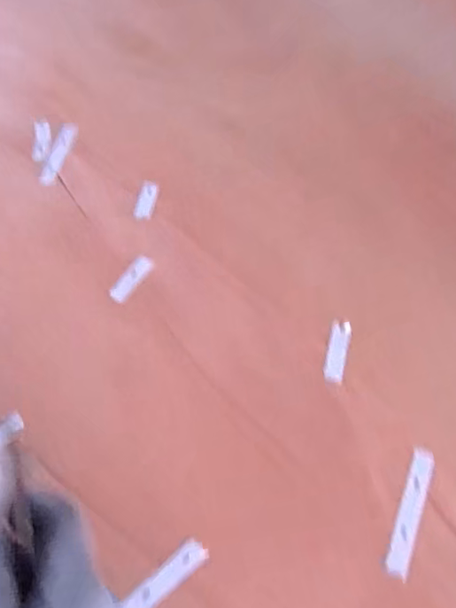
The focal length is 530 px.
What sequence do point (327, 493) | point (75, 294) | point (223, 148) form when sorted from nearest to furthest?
point (327, 493), point (75, 294), point (223, 148)

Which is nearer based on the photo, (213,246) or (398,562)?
(398,562)

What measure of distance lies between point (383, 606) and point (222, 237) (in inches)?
11.38

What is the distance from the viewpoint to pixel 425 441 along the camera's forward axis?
1.303 feet

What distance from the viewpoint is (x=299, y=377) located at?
1.349ft

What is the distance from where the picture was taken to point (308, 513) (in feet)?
1.264

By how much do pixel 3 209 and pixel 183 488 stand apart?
0.283 metres

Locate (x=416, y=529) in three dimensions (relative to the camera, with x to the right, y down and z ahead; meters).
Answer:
(0.125, 0.150, 0.372)

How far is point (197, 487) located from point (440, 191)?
317 millimetres

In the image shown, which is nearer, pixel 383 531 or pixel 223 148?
pixel 383 531

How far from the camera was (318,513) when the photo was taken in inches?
15.12

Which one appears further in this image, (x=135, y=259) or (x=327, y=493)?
(x=135, y=259)

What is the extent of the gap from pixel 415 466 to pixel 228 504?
134 mm

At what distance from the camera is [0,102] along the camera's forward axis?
51.2 cm

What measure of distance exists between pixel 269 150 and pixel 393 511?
314 millimetres

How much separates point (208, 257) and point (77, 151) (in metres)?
0.170

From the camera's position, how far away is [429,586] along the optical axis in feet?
1.197

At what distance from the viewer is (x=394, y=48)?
20.19 inches

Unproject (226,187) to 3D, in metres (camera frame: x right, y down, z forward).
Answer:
(-0.002, -0.107, 0.477)

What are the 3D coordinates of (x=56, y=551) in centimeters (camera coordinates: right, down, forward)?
(-8.0, 11.4, 24.7)

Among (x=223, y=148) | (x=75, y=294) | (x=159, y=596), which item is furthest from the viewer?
(x=223, y=148)

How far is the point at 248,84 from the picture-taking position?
527 mm

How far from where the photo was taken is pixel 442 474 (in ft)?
1.276
